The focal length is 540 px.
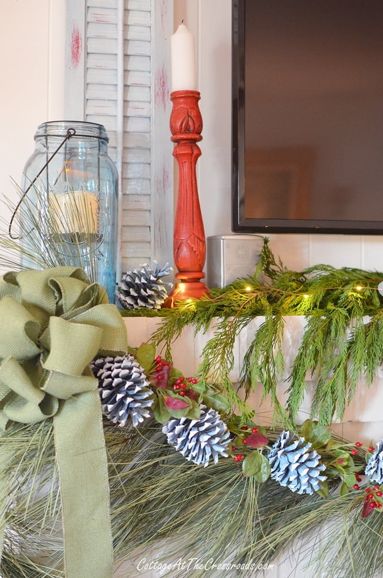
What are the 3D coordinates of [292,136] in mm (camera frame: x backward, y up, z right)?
(-929, 262, 174)

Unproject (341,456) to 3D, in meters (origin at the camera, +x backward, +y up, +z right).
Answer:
(-0.70, -0.22, 0.20)

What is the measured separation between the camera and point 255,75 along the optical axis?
90 cm

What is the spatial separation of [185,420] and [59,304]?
20 cm

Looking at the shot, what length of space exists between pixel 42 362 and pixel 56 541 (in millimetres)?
305

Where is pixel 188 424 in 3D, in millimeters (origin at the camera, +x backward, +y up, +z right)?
(-632, -158, -4)

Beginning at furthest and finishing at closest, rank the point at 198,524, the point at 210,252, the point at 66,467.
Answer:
the point at 210,252 → the point at 198,524 → the point at 66,467

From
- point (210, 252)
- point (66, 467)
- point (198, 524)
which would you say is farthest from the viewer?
point (210, 252)

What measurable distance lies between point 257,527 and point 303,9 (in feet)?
2.77

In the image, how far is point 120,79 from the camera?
935mm

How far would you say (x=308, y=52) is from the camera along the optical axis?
37.3 inches

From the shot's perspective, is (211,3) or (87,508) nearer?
(87,508)

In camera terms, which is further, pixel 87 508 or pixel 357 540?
pixel 357 540

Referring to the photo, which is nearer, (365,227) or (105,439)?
(105,439)

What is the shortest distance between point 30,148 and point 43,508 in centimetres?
60

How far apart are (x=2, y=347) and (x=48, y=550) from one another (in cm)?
33

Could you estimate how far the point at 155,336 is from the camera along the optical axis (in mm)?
708

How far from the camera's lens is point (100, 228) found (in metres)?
0.77

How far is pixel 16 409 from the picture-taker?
0.54 metres

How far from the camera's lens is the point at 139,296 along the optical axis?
772 mm

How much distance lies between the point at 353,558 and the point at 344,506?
0.25 ft

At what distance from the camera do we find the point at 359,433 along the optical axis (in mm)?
912

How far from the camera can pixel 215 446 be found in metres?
0.63
